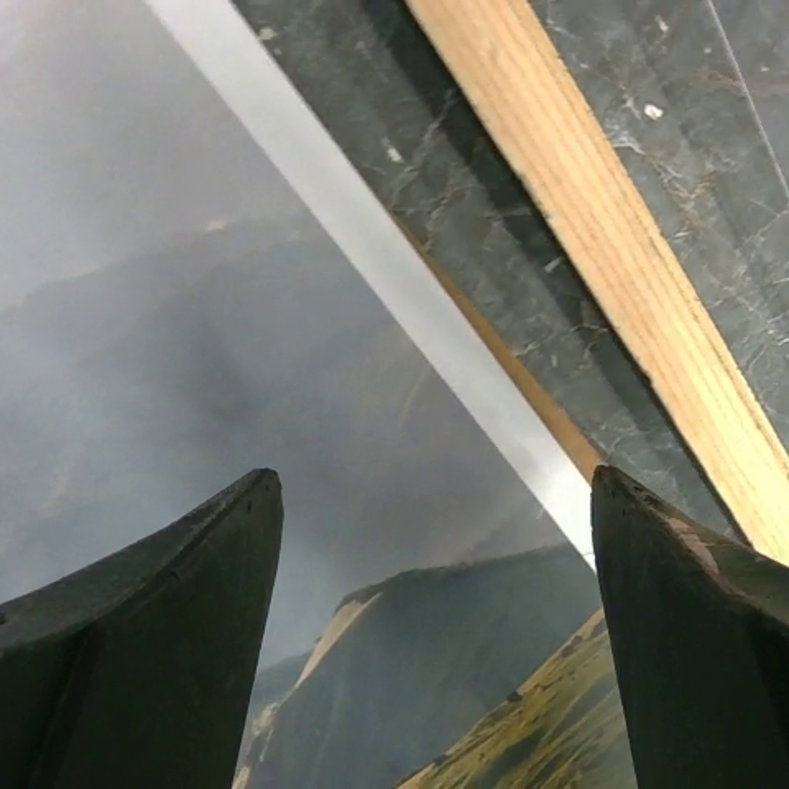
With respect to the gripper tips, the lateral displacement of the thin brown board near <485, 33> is one centimetre right.
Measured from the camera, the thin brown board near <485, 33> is twelve centimetres away.
